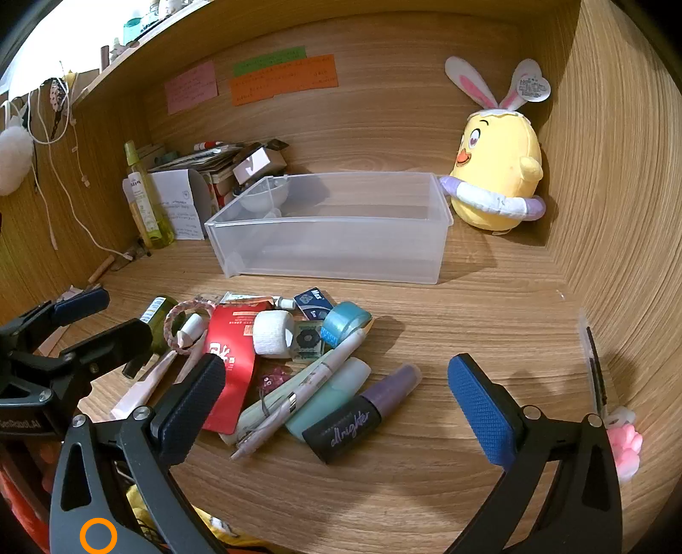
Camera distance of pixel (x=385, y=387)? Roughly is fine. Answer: The camera is 0.16 meters from pixel (x=385, y=387).
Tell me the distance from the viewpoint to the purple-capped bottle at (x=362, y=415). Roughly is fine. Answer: About 0.14 meters.
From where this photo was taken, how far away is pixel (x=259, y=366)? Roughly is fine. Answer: Depth: 0.20 meters.
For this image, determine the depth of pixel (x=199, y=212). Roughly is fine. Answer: Approximately 0.39 meters.
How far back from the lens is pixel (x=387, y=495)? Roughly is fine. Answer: It's about 0.12 meters away.
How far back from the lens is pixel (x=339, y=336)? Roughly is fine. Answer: About 0.19 meters from the camera.
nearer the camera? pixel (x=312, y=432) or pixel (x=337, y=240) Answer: Pixel (x=312, y=432).
